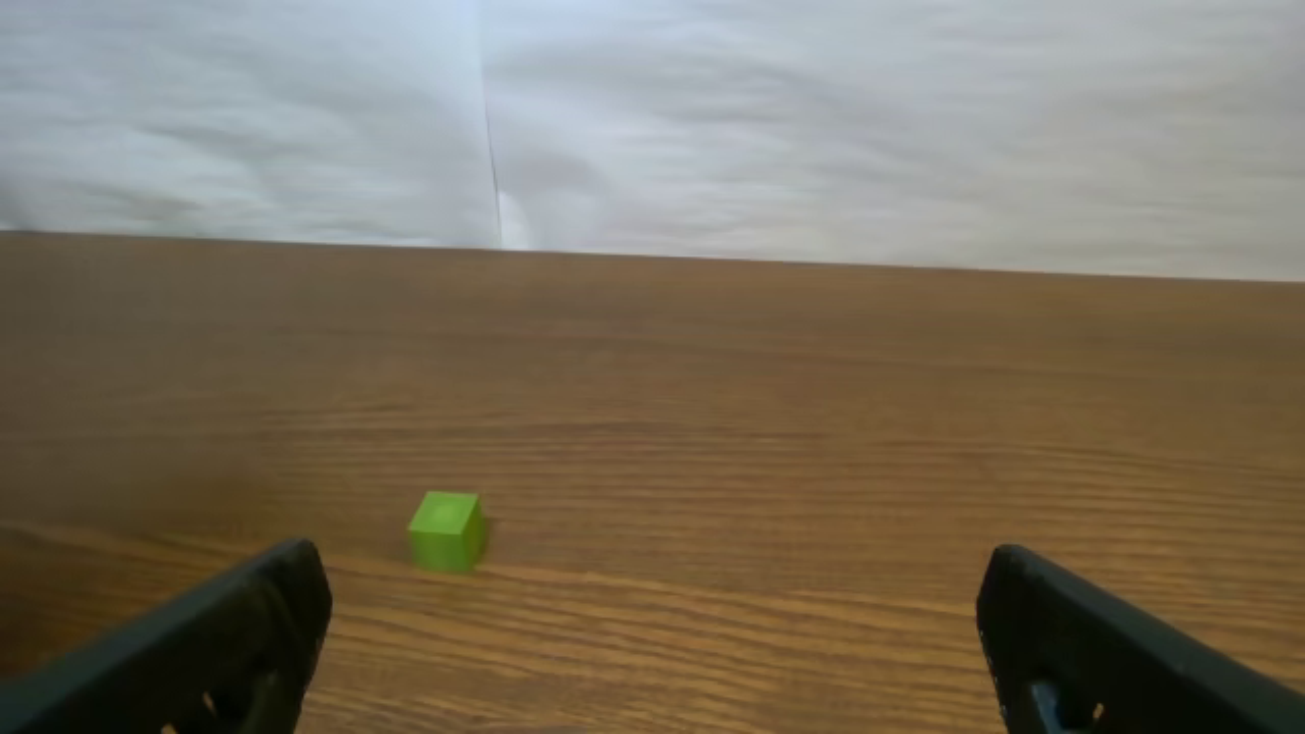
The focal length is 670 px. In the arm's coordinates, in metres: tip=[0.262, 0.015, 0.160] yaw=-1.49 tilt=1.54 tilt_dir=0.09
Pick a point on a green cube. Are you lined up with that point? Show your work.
Green cube: pixel (445, 529)
Where the gripper would land if lowered vertically: below the picture
Offset right in the picture ≈ -0.099 m
Offset up in the picture ≈ 0.154 m
Picture right, in the arm's axes = (cos(yaw), sin(yaw)) = (cos(-1.49), sin(-1.49)) = (0.081, -0.997)
Picture up, in the arm's axes = (-sin(yaw), cos(yaw)) = (0.997, 0.081)
Move = offset right × picture right + offset up × picture up = -0.099 × (0.081, -0.997) + 0.154 × (0.997, 0.081) = (0.146, 0.111) m
Goal = tip + move = (0.262, 0.015) + (0.146, 0.111) = (0.408, 0.126) m
Distance to move = √(0.146² + 0.111²) = 0.183 m
Lined up (within 0.02 m)? 0.183 ≥ 0.02, so no
